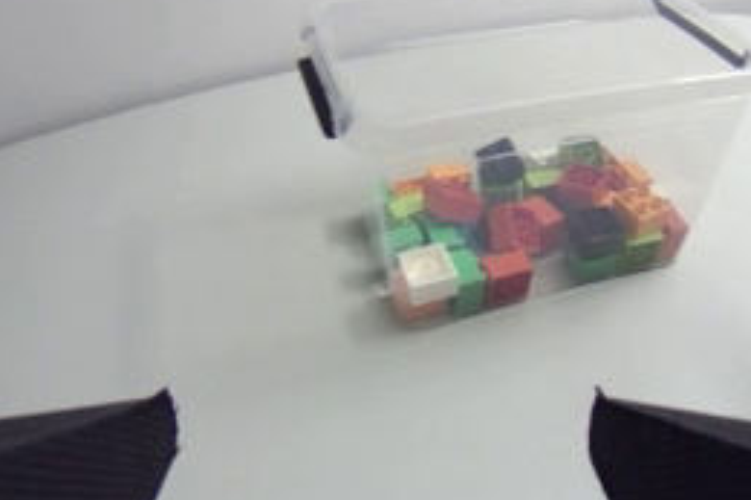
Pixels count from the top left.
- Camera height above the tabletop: 339 mm
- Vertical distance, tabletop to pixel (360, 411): 0 mm
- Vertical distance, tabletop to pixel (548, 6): 155 mm
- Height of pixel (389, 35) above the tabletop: 147 mm
